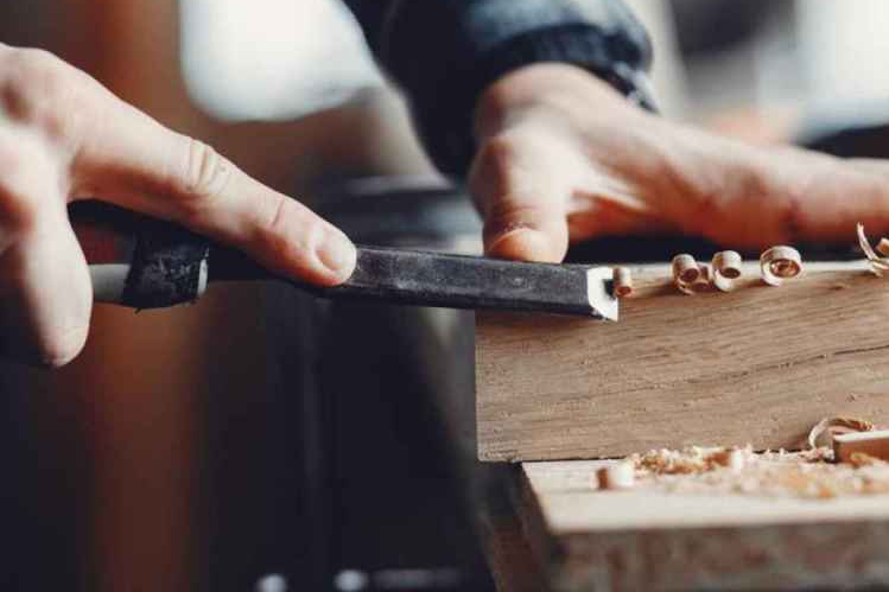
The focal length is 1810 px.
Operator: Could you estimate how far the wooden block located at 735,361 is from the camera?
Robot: 54.0 centimeters.
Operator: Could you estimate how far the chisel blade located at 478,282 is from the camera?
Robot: 51.6 centimeters.
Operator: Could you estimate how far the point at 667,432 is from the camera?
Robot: 54.1 centimeters.
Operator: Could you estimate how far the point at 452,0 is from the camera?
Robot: 74.4 centimeters.
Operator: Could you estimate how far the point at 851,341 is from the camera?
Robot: 54.1 centimeters.
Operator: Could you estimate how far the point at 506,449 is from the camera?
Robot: 53.6 centimeters.
